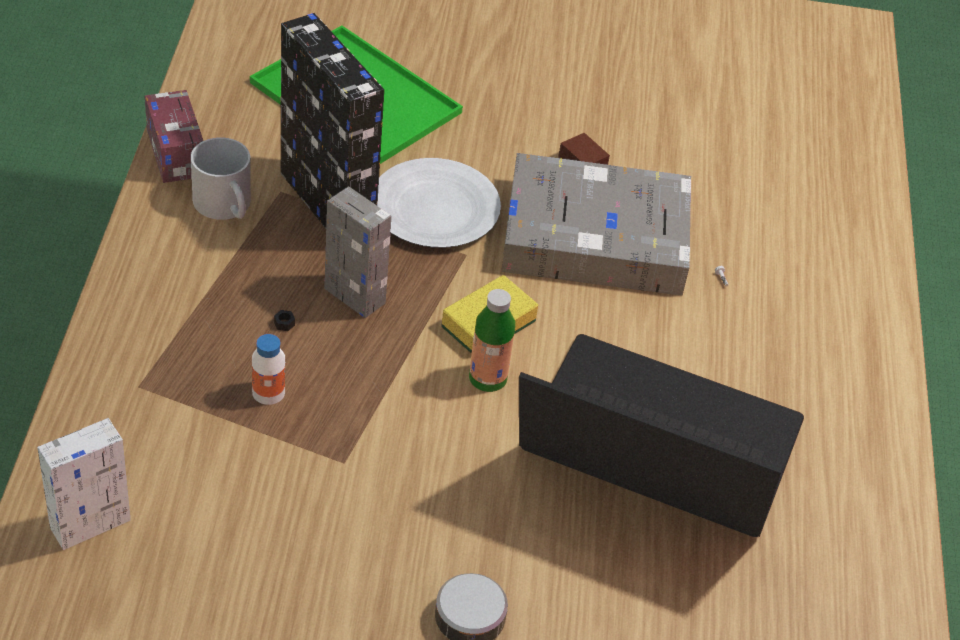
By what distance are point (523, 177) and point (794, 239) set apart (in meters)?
0.42

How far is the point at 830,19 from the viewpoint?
116.03 inches

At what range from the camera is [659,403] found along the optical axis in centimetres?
229.2

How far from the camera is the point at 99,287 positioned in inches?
93.06

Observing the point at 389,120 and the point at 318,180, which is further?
the point at 389,120

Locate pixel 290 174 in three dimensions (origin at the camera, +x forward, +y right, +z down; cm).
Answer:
(252.2, -28.0, -21.5)

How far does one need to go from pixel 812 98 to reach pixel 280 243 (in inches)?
36.65

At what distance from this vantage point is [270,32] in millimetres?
2786

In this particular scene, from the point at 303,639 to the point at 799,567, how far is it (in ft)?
2.05

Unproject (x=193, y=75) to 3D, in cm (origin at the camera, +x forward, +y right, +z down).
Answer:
(269.4, -45.2, -38.5)

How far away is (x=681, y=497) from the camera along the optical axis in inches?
84.78

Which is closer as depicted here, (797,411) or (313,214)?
(797,411)

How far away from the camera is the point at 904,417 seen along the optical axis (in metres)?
2.33

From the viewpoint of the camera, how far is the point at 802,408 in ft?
7.63

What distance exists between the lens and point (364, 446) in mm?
2212

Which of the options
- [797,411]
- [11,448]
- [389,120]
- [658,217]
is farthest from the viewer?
[11,448]

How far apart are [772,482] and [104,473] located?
2.576 feet
